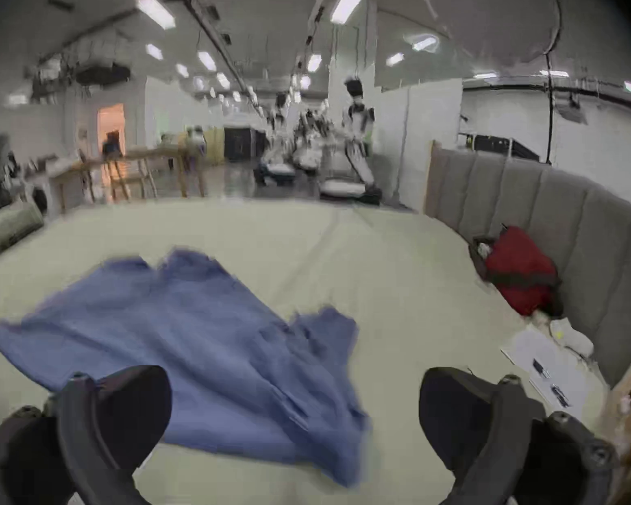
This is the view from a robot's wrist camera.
Q: depth of pixel (445, 266)
(Unit: millimeters)
A: 630 mm
Q: depth of pixel (404, 208)
(Unit: millimeters)
A: 3182 mm
Q: depth of pixel (372, 366)
(Unit: millimeters)
A: 308 mm
Q: depth of pixel (475, 318)
(Unit: millimeters)
A: 398 mm
